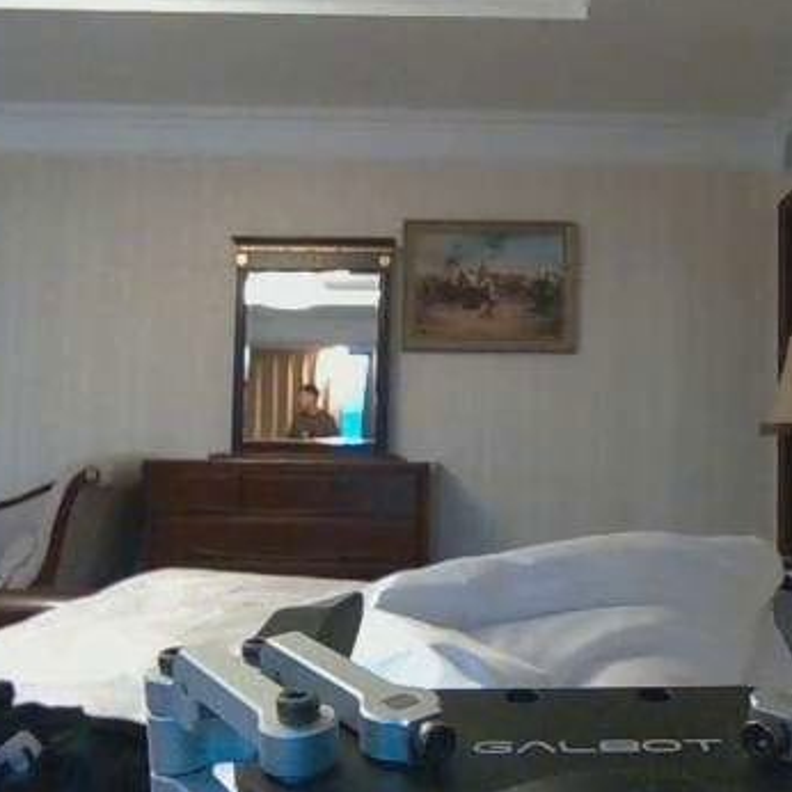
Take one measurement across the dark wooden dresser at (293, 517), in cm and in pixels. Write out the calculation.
Actual size: about 110.3 cm
Edges: (147, 517), (429, 517)
Size in pixels = 429 - 147 = 282 px
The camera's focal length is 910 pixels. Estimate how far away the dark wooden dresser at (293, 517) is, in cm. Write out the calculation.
Depth = focal length * actual size / size in pixels = 910 * 110.3 / 282 = 355.9 cm
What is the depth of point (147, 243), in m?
4.051
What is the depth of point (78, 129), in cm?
407.3
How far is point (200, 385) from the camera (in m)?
4.017
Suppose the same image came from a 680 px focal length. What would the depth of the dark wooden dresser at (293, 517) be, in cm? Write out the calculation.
Depth = focal length * actual size / size in pixels = 680 * 110.3 / 282 = 266.0 cm
